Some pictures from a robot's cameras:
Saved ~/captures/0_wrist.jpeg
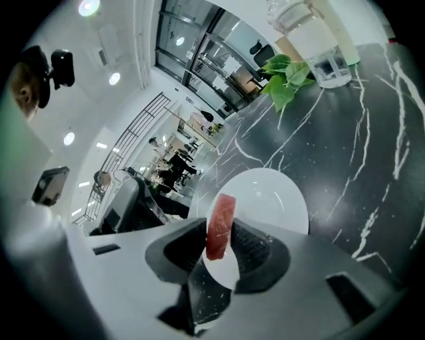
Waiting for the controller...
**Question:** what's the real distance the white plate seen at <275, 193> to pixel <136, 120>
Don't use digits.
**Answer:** eighteen feet

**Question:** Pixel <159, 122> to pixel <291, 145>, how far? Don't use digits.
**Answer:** seventeen feet

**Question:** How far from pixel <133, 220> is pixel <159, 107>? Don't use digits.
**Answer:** eighteen feet

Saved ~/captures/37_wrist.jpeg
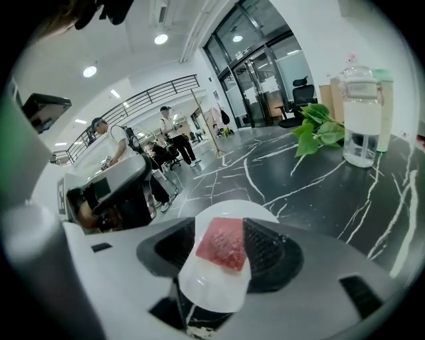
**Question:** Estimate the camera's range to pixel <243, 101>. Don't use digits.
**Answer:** eleven feet

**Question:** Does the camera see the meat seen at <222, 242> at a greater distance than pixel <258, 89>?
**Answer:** nope

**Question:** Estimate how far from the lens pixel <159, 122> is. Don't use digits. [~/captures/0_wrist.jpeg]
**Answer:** thirteen feet

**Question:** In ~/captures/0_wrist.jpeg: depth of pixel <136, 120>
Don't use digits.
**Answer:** twelve feet

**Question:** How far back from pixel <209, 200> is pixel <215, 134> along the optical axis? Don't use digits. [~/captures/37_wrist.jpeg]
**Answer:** fourteen feet

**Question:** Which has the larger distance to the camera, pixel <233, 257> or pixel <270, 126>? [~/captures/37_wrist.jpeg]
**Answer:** pixel <270, 126>

